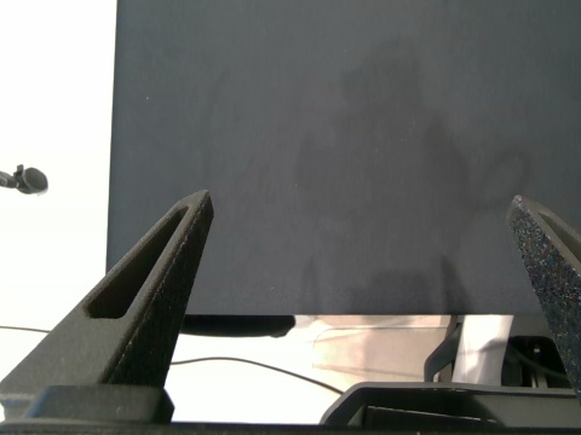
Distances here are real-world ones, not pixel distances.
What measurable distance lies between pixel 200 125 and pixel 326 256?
0.157 meters

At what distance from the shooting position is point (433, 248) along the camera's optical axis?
28.7 cm

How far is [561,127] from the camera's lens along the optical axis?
271 millimetres

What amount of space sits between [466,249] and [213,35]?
0.279m

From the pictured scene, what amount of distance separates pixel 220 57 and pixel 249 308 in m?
0.217

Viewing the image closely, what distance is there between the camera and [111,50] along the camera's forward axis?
0.388m

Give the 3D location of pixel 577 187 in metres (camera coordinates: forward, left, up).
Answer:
(0.265, -0.209, 0.022)

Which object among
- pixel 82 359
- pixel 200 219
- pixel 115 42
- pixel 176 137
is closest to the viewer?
pixel 82 359

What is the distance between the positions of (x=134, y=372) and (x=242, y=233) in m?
0.252

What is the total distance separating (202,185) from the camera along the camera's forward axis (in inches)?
13.38

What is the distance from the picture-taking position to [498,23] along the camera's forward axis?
0.289m

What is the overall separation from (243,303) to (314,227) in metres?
0.084

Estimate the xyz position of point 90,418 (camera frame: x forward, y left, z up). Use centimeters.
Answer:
(5.9, 2.9, -2.9)

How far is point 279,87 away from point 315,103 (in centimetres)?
3.5

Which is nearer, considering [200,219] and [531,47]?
[200,219]

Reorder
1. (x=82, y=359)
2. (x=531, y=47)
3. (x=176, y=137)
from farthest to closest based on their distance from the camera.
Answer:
1. (x=176, y=137)
2. (x=531, y=47)
3. (x=82, y=359)

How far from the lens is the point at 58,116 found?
0.400m

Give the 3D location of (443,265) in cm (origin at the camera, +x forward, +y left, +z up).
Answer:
(28.4, -11.5, -3.6)

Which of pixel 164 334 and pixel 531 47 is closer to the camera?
pixel 164 334

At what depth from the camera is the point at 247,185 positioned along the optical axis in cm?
33.0

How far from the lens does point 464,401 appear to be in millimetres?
266

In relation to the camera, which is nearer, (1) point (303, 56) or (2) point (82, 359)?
(2) point (82, 359)

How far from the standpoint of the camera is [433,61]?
300 millimetres
